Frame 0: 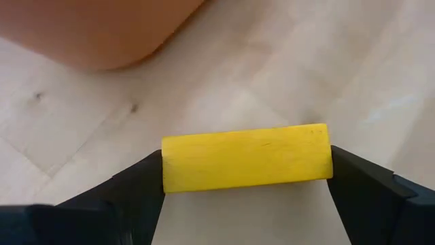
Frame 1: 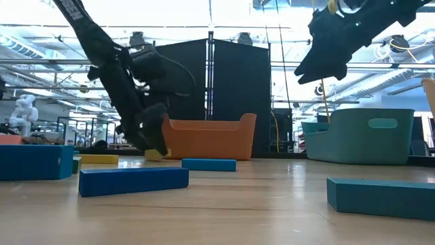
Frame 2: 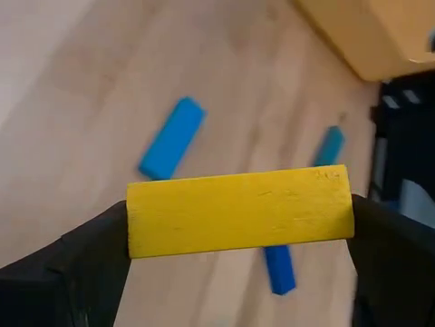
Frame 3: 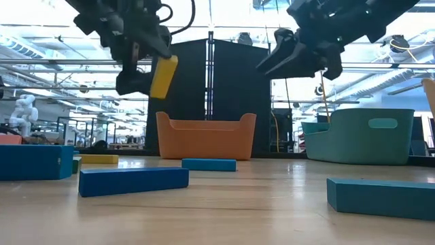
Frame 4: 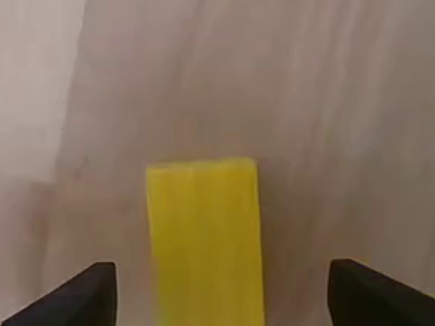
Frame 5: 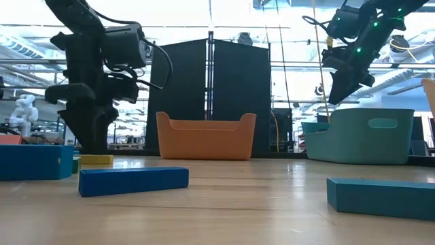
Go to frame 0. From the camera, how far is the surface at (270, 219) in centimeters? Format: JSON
{"result_cm": 11.5}
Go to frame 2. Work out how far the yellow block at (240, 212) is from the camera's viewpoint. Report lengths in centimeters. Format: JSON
{"result_cm": 9.5}
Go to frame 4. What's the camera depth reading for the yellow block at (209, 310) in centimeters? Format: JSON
{"result_cm": 10.5}
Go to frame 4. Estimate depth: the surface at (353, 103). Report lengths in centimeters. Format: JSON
{"result_cm": 12.3}
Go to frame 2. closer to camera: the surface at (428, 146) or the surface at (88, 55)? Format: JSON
{"result": "surface at (88, 55)"}
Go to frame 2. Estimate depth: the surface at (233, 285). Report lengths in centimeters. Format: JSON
{"result_cm": 26.9}
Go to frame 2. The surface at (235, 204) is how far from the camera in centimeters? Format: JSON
{"result_cm": 9.5}
